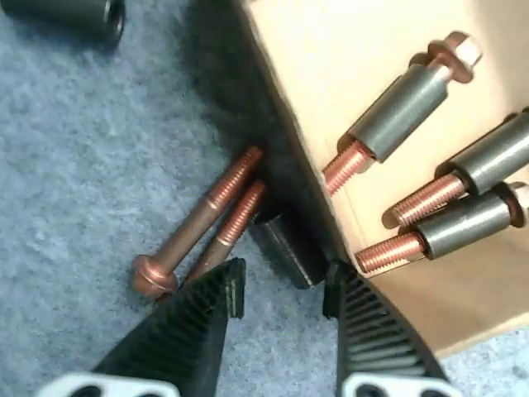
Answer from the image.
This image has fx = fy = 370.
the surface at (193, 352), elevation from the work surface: 0.08m.
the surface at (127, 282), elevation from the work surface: 0.00m.
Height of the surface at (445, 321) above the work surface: 0.04m.
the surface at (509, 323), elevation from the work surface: 0.05m.
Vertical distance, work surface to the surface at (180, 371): 0.08m.
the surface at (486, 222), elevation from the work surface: 0.02m.
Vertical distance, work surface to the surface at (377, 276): 0.00m.
